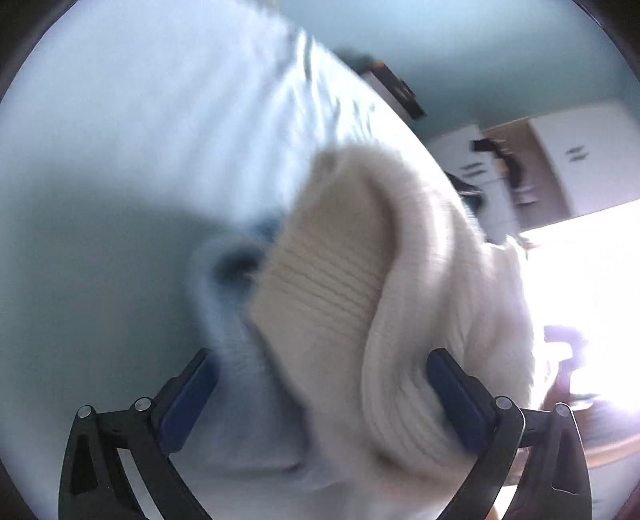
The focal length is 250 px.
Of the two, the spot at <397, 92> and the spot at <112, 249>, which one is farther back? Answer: The spot at <397, 92>.
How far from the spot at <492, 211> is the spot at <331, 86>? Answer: 128.9 cm.
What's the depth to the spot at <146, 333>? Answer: 11.3 cm.
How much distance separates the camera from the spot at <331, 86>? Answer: 32.0 cm.
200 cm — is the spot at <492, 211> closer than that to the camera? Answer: Yes.
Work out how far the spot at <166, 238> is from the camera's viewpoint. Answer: 13.2 cm.
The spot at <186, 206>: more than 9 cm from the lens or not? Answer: Yes.
